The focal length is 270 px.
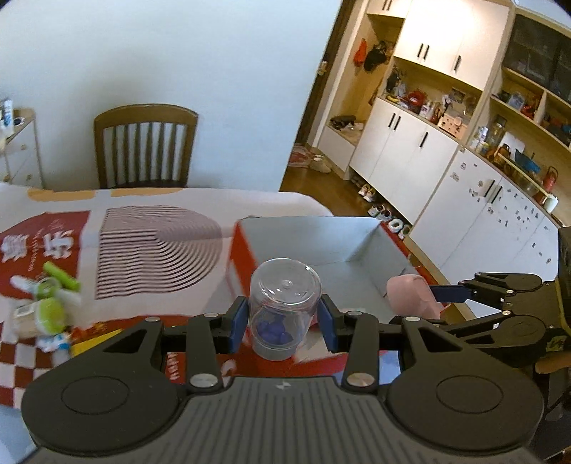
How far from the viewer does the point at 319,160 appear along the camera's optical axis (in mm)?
2756

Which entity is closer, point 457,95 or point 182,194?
point 182,194

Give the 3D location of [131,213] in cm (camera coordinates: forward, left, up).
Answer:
(45.8, 29.3, 4.7)

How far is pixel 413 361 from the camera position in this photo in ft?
0.217

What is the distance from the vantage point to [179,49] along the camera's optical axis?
2.671ft

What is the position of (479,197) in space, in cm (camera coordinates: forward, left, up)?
(148.9, -138.3, 28.9)

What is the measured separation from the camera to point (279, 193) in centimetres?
66.5

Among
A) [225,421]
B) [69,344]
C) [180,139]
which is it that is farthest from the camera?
[180,139]

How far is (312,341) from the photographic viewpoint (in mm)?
371

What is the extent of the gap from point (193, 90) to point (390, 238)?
3.245 ft

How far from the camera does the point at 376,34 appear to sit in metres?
2.262

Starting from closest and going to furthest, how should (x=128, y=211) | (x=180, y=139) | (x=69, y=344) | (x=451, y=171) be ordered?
(x=69, y=344) → (x=128, y=211) → (x=180, y=139) → (x=451, y=171)

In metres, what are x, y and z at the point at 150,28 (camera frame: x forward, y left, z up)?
(0.699, 0.514, 0.814)

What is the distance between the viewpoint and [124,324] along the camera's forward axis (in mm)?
301

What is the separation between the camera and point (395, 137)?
2.102 meters

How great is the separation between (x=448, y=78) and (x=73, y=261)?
2526 mm

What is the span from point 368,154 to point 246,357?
8.138ft

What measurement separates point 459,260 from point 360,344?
6.718 feet

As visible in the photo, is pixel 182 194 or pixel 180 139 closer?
pixel 182 194

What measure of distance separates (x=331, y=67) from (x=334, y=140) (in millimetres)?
903

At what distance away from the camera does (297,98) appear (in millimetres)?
1187

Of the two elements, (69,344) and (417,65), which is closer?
(69,344)

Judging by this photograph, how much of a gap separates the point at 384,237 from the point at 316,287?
0.373 meters
